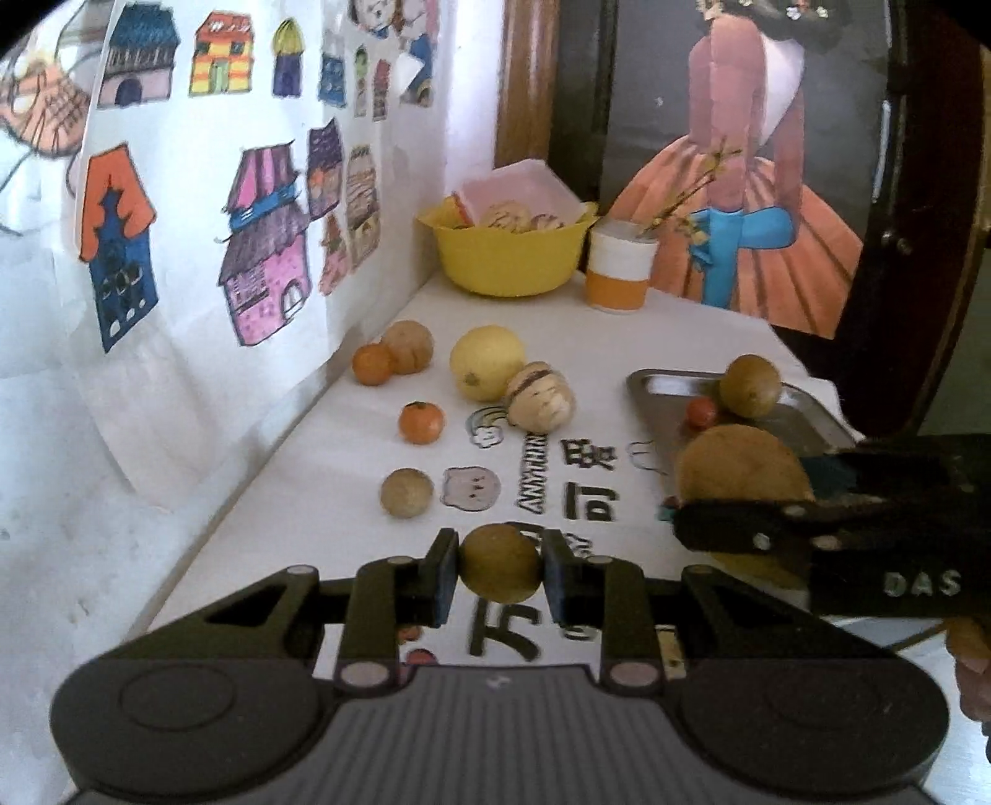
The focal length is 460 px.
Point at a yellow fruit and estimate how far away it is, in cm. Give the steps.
Location: (487, 356)
Endpoints: (462, 394), (507, 329)
Size in pixels = √((507 − 462)² + (394 − 329)²) = 79 px
Physical size ≈ 5.8 cm
Depth = focal length × physical size ÷ size in pixels = 460 × 5.8 ÷ 79 = 33.8 cm
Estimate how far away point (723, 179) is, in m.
0.706
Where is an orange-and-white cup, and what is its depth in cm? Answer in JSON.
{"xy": [620, 256], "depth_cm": 49.2}
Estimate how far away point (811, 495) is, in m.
0.138
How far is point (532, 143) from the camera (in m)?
0.548
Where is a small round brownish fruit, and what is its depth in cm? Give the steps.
Location: (497, 560)
Endpoints: (500, 524), (500, 604)
Size in pixels = 604 − 524 = 80 px
Physical size ≈ 2.6 cm
Depth = focal length × physical size ÷ size in pixels = 460 × 2.6 ÷ 80 = 14.9 cm
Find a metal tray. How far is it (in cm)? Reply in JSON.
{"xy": [799, 420], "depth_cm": 35.9}
